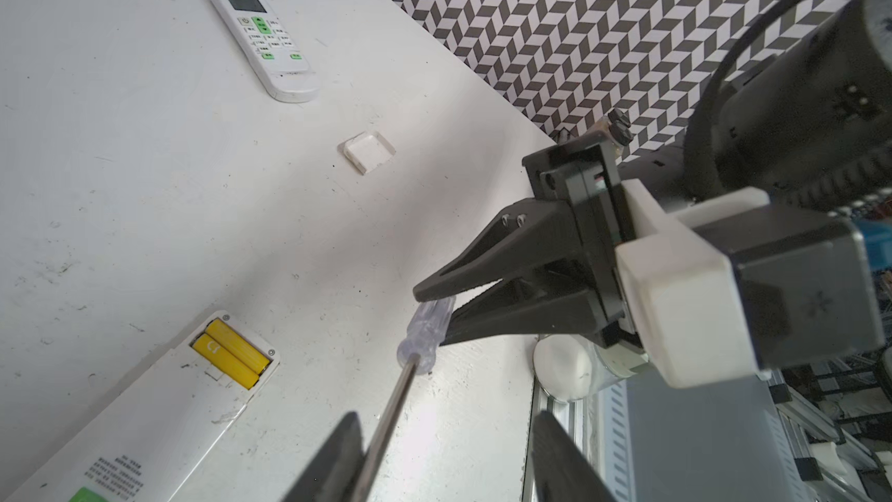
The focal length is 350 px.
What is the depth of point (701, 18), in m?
0.559
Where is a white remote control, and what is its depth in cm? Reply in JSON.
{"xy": [148, 428], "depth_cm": 19.5}
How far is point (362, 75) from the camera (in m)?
0.462
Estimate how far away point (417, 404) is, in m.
0.283
